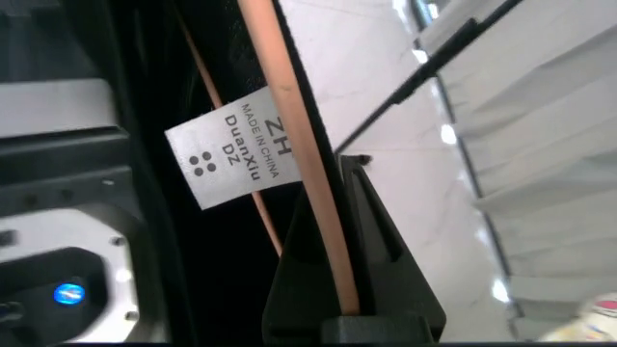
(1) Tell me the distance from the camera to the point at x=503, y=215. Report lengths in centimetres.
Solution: approximately 148.4 cm
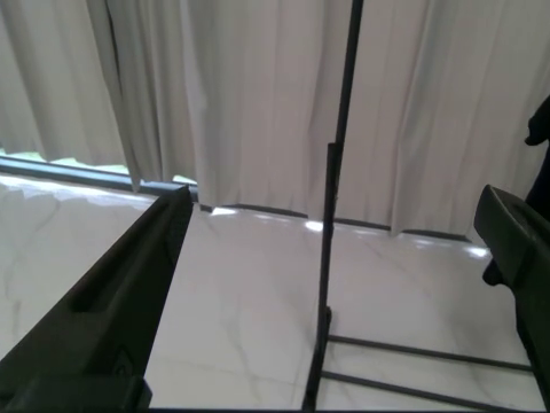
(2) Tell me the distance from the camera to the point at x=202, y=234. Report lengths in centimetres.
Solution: approximately 180.1 cm
